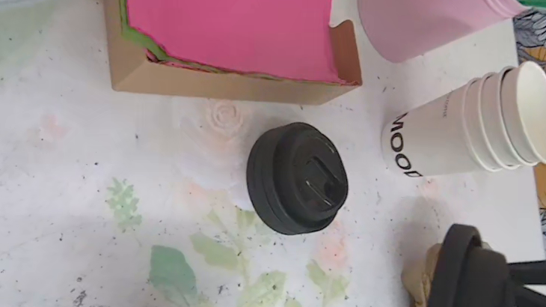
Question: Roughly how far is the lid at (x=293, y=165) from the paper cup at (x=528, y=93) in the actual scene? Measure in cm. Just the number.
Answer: 21.6

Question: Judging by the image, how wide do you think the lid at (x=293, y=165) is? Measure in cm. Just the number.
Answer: 8.7

